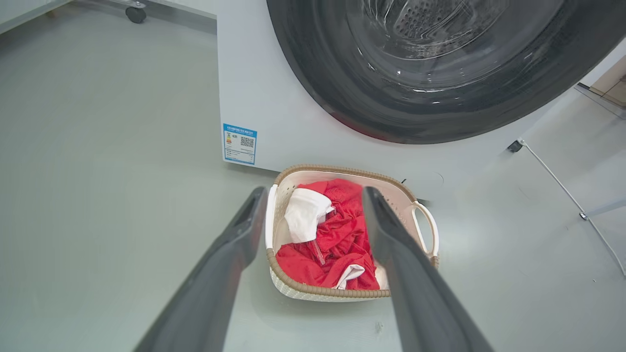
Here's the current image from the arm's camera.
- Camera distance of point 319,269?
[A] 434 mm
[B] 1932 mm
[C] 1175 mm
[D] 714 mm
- A
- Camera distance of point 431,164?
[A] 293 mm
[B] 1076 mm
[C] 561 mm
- C
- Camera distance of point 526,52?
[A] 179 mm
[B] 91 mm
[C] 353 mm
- C
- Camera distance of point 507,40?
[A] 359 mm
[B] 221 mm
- A
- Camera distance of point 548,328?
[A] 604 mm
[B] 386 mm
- A
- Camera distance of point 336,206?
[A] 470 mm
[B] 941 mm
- A
